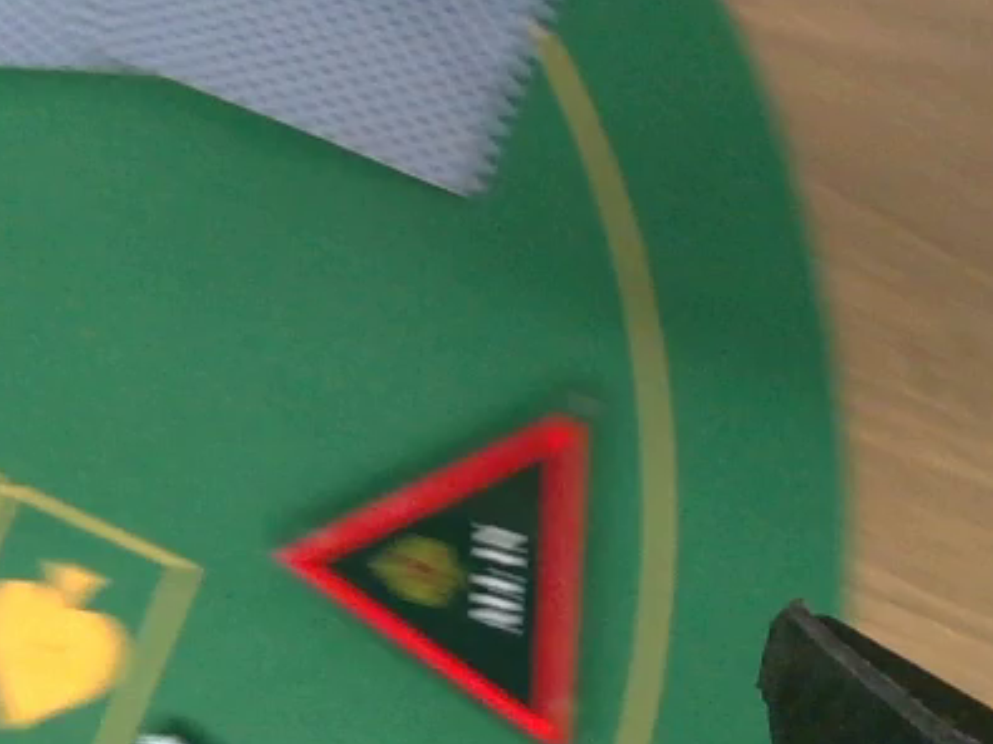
Lining my fingers up with the triangular marker near (473, 551) takes a sideways move of 19 mm right.
The gripper's remaining advance to be level with the triangular marker near (473, 551) is 75 mm.
